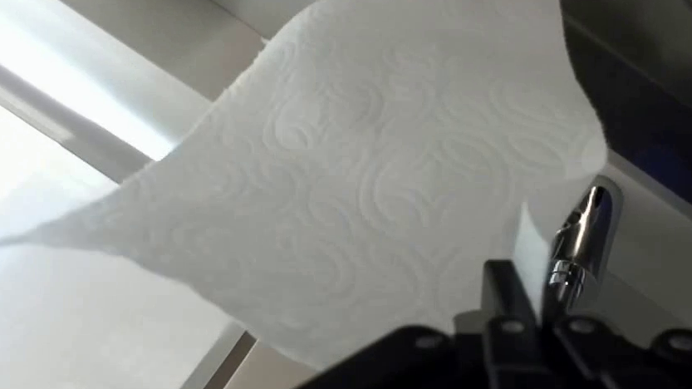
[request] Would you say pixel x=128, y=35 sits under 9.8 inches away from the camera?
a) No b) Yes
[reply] a
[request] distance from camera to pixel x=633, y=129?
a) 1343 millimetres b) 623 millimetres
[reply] b
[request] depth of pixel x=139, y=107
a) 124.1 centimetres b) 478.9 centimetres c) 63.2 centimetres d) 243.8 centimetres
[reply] c
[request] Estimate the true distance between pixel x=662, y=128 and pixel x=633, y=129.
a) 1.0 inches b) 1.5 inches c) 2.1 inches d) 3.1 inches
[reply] b
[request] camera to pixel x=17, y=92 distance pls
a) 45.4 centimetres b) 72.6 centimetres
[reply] b
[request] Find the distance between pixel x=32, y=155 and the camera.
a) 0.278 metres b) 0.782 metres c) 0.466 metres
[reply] b
